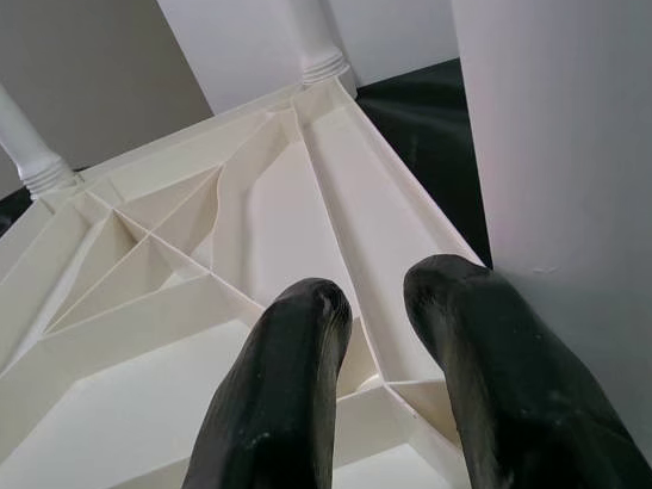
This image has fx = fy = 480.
Query: Need the farther of point (379, 42) and point (222, 105) from the camera.
Result: point (222, 105)
Query: Out of point (305, 1) and point (592, 239), which one is the farther away?
Result: point (305, 1)
Query: Looking at this photo, what's the depth of point (395, 30)?
Result: 45.3 centimeters
Query: Compute the depth of point (70, 327) in camera coordinates.
Result: 20.9 centimeters
Query: If I'm looking through this camera, how far away is point (618, 353)?
Result: 8.0 centimeters
Query: what's the real distance point (618, 353) to point (70, 327)
Result: 20.4 centimeters
Query: Estimate how far point (379, 42) lies from point (592, 239) in the physical scene.
Result: 43.7 centimeters
